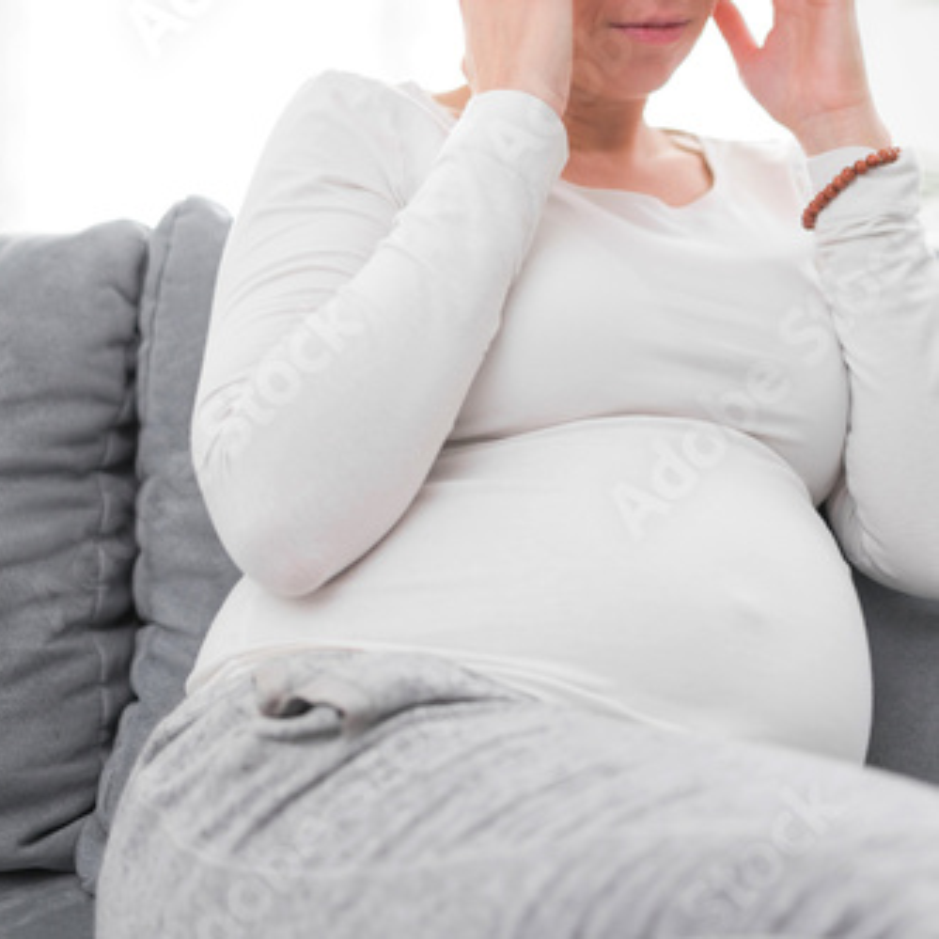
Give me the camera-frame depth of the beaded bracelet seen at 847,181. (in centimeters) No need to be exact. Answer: Around 127 centimeters.
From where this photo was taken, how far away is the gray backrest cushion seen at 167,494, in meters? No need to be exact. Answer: 1.41 meters from the camera.
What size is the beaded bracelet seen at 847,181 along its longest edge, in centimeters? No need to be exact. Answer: Probably 6 centimeters.
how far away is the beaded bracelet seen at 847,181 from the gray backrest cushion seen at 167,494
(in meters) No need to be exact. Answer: About 0.43 meters, straight-line.
